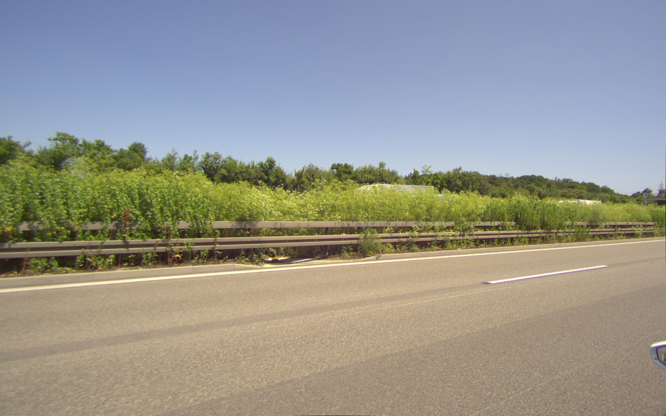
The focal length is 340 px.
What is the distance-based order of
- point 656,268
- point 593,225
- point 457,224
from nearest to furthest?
1. point 656,268
2. point 457,224
3. point 593,225

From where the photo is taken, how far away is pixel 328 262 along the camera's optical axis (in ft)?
32.7

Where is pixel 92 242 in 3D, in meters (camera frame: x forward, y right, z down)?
(7.74, -5.52, 0.69)

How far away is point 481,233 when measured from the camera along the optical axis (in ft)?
50.1

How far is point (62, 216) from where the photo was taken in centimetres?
753

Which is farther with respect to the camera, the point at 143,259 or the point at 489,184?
the point at 489,184

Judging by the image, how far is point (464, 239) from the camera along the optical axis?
14.5 metres

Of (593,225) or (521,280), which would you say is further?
(593,225)

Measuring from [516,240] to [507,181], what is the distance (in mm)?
53003

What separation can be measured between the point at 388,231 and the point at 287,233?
3636 millimetres

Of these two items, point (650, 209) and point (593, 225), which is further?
point (650, 209)

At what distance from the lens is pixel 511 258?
38.1 feet

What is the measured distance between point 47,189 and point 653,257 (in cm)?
1863

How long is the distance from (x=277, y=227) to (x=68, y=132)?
91.6ft

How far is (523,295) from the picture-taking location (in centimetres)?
628

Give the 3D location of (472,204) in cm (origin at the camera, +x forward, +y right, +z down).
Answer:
(1494, 597, -26)

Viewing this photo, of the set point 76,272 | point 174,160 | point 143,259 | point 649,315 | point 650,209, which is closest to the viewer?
point 649,315

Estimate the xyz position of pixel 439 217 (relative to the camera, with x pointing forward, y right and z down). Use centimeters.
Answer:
(1416, 431, 29)

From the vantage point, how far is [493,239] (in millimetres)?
15720

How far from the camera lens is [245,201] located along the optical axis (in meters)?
9.60

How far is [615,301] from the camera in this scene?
5.98 meters

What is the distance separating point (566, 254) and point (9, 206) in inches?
663

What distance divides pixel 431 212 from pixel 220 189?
811 cm
